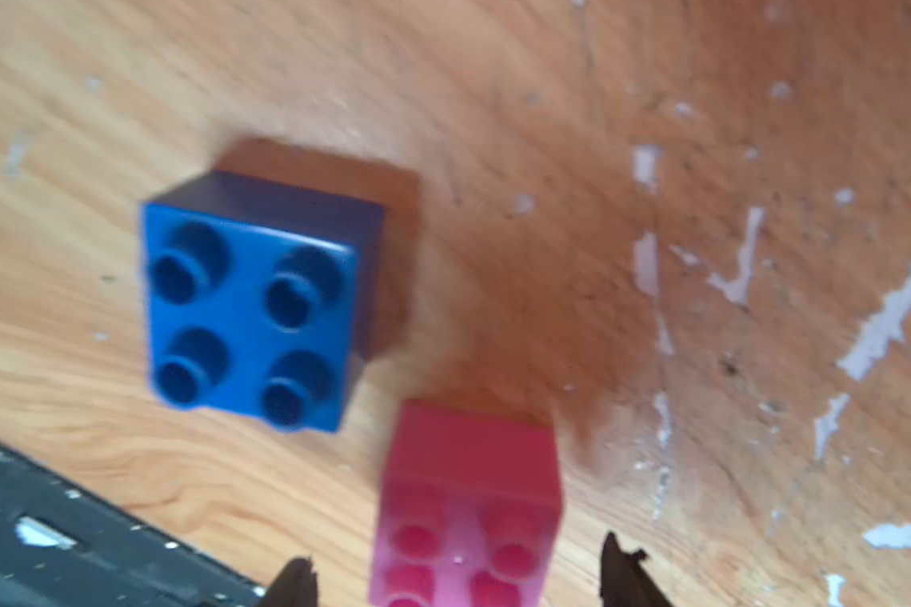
<question>If someone said the blue brick seen at column 260, row 253 is to the right of the pink lego brick seen at column 473, row 473 in this photo, would they be right?</question>
<answer>no</answer>
<question>If the pink lego brick seen at column 473, row 473 and the blue brick seen at column 260, row 253 swapped places, on which side of the pink lego brick seen at column 473, row 473 would the blue brick seen at column 260, row 253 then be in the image, left or right?</question>
<answer>right</answer>
